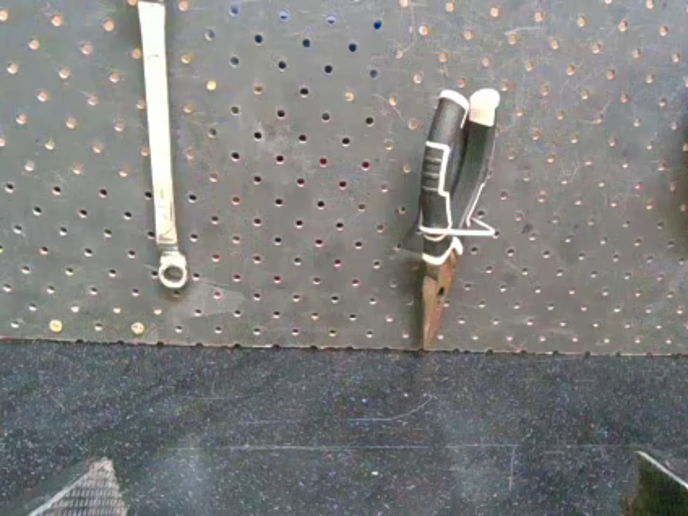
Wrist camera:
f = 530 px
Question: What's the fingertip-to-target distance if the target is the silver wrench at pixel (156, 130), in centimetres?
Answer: 26.2 centimetres

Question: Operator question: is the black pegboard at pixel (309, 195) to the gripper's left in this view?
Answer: yes

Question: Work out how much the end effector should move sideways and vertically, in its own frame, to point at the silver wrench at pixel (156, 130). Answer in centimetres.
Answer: 13.0 centimetres to the left and 2.4 centimetres up

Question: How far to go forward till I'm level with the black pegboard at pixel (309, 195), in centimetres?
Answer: 24.3 centimetres

